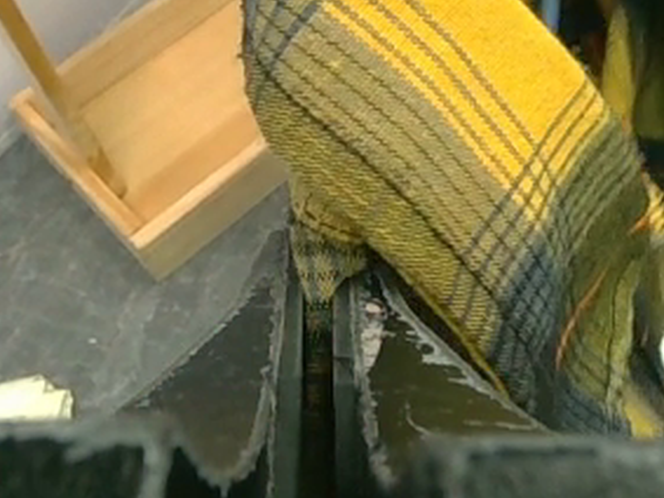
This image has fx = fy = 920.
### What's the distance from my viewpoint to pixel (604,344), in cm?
15 cm

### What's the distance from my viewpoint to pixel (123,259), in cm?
78 cm

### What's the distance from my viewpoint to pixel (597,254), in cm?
14 cm

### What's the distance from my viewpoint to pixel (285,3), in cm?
11 cm

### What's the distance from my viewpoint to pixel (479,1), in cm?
11 cm

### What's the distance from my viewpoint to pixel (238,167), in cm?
74 cm

